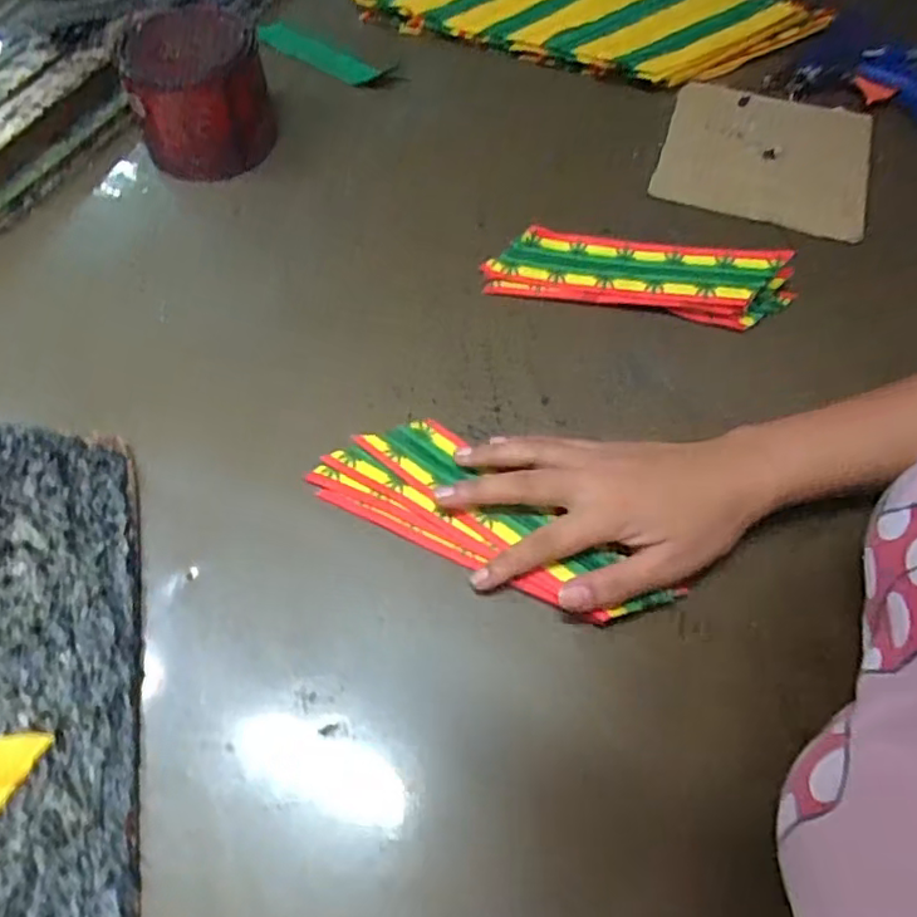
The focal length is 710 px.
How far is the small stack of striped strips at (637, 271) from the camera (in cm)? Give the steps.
Edge pixels: (481, 265), (793, 295)
Physical size ≈ 22.1 cm
Apparent size = √((793 - 481)² + (295 - 265)²) = 313 px
Depth = focal length · physical size / apparent size = 710 · 22.1 / 313 = 50.1 cm
